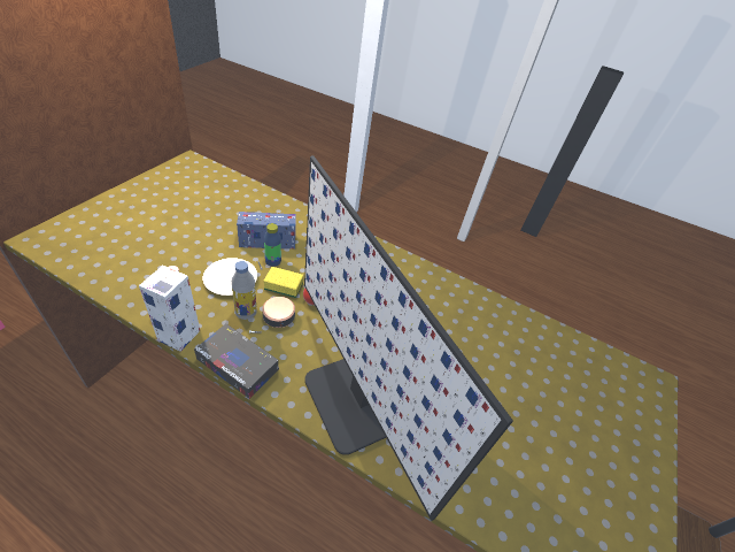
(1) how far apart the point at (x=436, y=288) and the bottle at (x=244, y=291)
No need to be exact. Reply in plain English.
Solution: Straight-line distance, the point at (x=436, y=288) to the bottle at (x=244, y=291): 0.6 m.
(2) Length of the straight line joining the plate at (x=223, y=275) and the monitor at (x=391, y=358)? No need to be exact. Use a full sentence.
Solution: Measured point to point, the plate at (x=223, y=275) and the monitor at (x=391, y=358) are 0.7 m apart.
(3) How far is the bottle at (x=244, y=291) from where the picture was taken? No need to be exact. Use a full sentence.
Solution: The bottle at (x=244, y=291) appears at a camera distance of 1.1 m.
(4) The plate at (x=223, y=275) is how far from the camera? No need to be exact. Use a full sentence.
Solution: The range from the camera to the plate at (x=223, y=275) is 1.2 m.
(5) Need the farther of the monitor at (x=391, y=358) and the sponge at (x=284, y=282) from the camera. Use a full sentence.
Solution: From the camera's viewpoint, the farther of the monitor at (x=391, y=358) and the sponge at (x=284, y=282) is the sponge.
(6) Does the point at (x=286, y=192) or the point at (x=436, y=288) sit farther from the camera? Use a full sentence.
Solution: Between the point at (x=286, y=192) and the point at (x=436, y=288), the greater distance from the camera belongs to the point at (x=286, y=192).
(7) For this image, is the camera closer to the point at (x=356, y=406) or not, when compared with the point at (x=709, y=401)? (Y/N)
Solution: Y
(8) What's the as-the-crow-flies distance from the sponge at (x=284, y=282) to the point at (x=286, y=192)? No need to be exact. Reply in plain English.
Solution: Straight-line distance, the sponge at (x=284, y=282) to the point at (x=286, y=192): 1.8 m.
